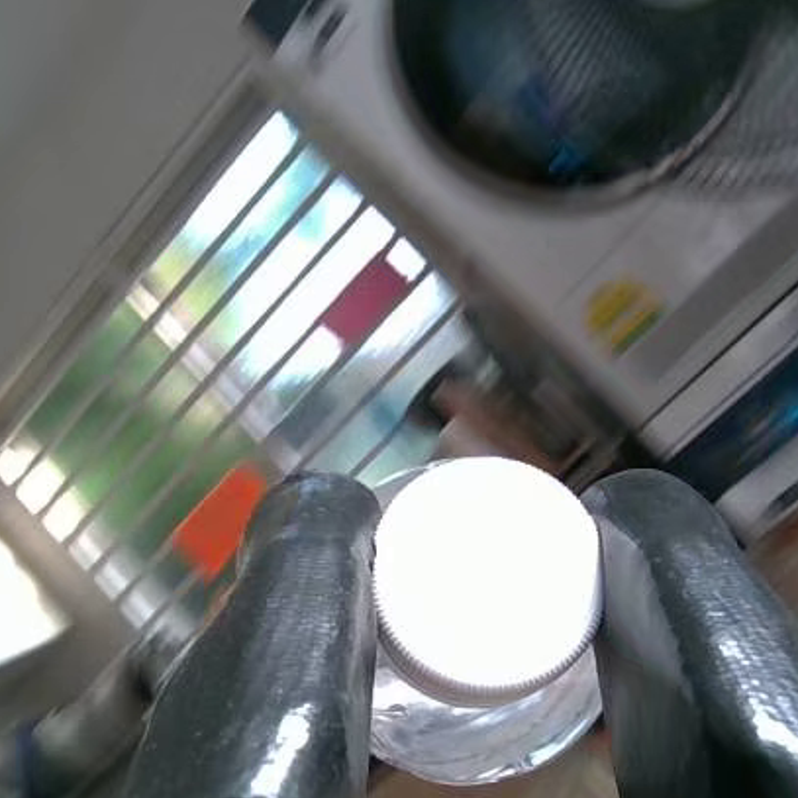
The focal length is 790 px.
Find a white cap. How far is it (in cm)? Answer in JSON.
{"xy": [487, 548], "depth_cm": 9.1}
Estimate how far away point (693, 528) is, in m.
0.082
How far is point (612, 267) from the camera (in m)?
0.968
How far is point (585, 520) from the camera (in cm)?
9.4
